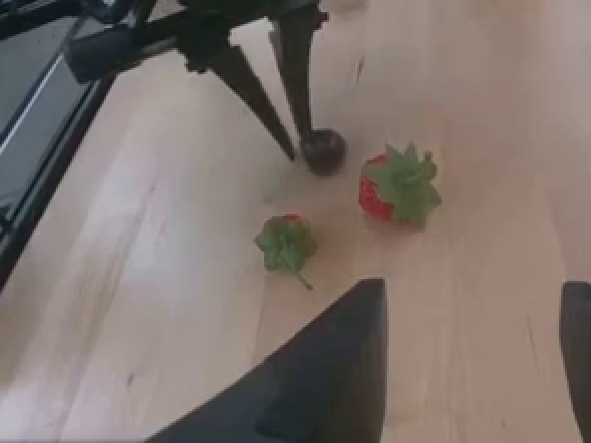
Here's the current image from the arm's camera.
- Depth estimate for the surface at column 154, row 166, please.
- roughly 446 mm
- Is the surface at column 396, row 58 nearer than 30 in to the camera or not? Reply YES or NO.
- YES
